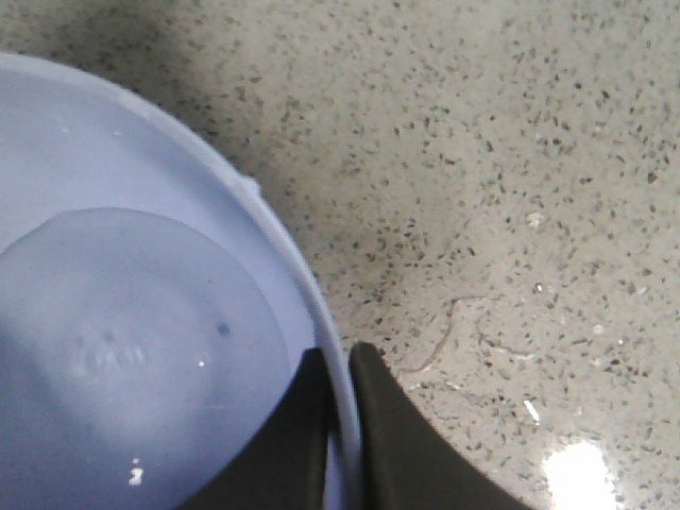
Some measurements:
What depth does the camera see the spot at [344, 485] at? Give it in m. About 0.088m
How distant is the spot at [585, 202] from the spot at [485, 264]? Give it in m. About 0.037m
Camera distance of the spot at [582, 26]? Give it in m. About 0.165m
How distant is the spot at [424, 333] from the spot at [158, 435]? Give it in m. About 0.084m
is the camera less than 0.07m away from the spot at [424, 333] Nope
